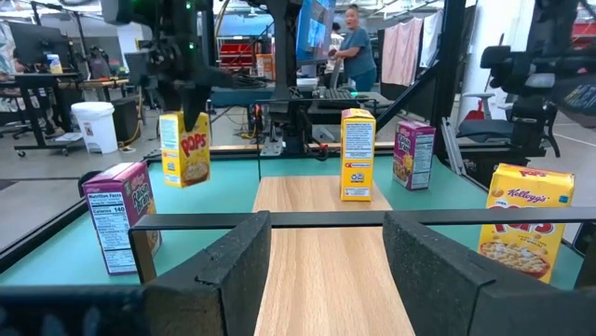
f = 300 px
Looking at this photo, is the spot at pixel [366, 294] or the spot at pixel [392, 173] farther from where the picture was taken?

The spot at pixel [392, 173].

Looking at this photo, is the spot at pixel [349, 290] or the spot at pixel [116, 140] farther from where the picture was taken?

The spot at pixel [116, 140].

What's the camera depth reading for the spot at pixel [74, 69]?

About 3.61 m.

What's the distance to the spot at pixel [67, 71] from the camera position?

About 3.59 m.

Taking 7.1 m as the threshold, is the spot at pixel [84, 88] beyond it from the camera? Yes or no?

No.

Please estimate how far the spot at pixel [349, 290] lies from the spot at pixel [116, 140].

About 4.12 m.

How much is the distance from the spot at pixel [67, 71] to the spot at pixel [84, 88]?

About 0.28 m.

